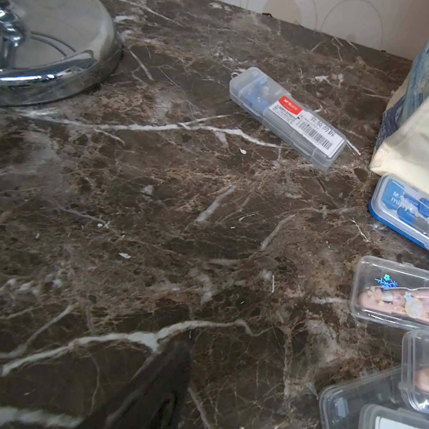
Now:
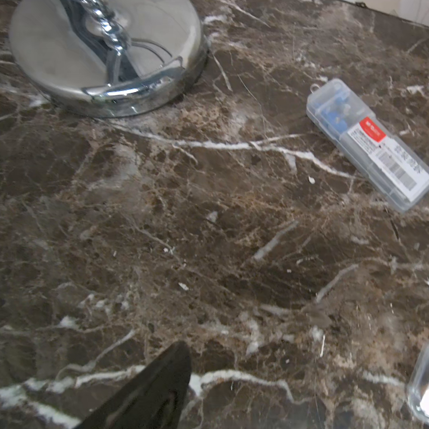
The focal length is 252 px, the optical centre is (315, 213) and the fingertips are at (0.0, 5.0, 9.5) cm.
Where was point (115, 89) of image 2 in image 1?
[11, 75]
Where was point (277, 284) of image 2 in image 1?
[223, 240]
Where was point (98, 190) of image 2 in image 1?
[8, 177]
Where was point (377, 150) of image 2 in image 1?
[297, 121]
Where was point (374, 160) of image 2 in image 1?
[295, 128]
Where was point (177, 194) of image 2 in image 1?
[106, 173]
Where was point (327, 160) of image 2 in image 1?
[255, 135]
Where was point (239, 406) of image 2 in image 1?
[200, 350]
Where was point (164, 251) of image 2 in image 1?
[98, 226]
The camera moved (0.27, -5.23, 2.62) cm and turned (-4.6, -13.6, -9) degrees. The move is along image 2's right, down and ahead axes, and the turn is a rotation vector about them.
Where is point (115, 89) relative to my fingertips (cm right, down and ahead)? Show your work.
Same point in image 1: (11, 75)
Lens distortion: small
With the camera's turn undone = (11, 75) rotated by (4.6, 13.6, 9) degrees = (138, 44)
Shift in y = 44 - 89 = -45 px
Pixels from centre = 44 - 213 = -169 px
Depth = (focal length × move down - pixels from centre × move ahead) / shift = (252 × (-5.23) - (-169) × 2.62) / (-45) = (-1317.96 - (-442.78)) / (-45) = -875.18 / (-45) = 19.4 cm
Right of the camera ≈ -15.4 cm
Down from the camera ≈ -9.0 cm
From the fingertips = (right, down, depth) - fingertips = (-15.4, -9.0, 19.4) - (0.0, 5.0, 9.5) = (-15.4, -14.0, 9.9) cm
Between the fingers? no
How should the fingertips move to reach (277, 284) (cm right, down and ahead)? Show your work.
Same point in image 1: (223, 240)
Lens distortion: small
With the camera's turn undone = (223, 240) rotated by (4.6, 13.6, 9) degrees = (285, 209)
Shift in y = 209 - 284 = -75 px
Pixels from centre = 209 - 213 = -4 px
Depth = (focal length × move down - pixels from centre × move ahead) / shift = (252 × (-5.23) - (-4) × 2.62) / (-75) = (-1317.96 - (-10.48)) / (-75) = -1307.48 / (-75) = 17.4 cm
Right of the camera ≈ -2.6 cm
Down from the camera ≈ 4.7 cm
From the fingertips = (right, down, depth) - fingertips = (-2.6, 4.7, 17.4) - (0.0, 5.0, 9.5) = (-2.6, -0.3, 7.9) cm
Between the fingers? no
